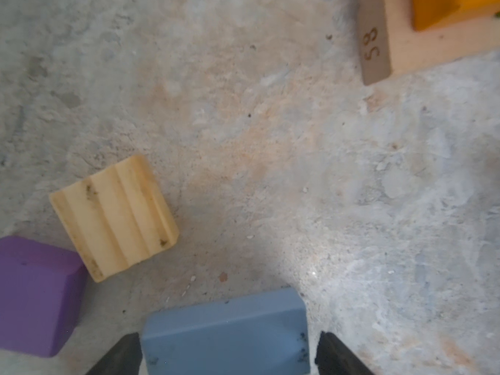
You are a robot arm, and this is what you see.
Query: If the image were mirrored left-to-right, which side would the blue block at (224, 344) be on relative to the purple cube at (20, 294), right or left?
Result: left
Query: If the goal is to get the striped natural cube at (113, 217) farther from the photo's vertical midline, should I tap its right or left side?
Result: right
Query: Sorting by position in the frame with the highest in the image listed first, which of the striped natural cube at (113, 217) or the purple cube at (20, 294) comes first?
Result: the striped natural cube
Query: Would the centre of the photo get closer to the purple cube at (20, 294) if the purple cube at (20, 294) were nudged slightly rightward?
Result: yes
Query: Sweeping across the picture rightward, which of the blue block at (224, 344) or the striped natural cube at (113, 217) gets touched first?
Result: the striped natural cube
